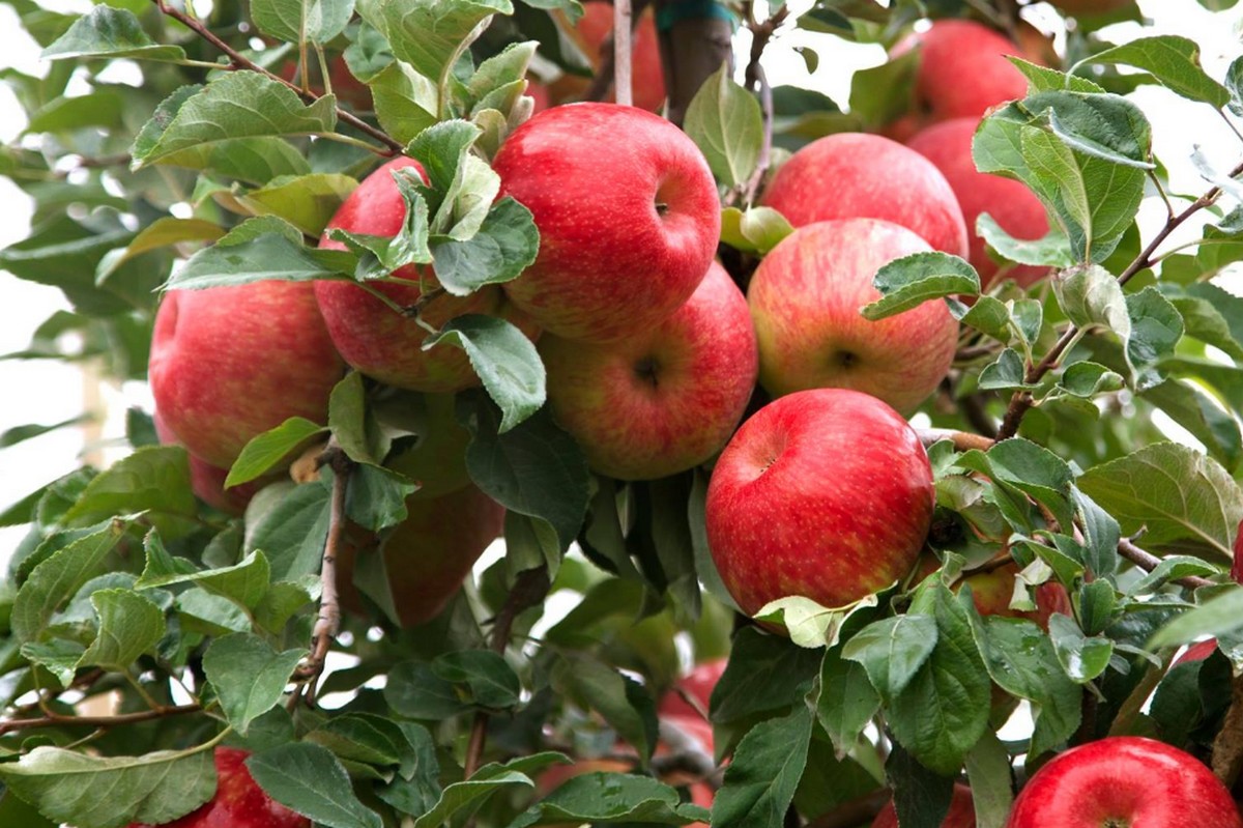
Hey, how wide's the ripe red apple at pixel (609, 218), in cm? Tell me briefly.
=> Around 8.2 cm across.
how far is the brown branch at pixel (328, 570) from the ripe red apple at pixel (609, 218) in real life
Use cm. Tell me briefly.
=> About 16.0 cm.
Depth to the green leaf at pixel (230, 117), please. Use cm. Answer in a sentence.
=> I'd say 75.7 cm.
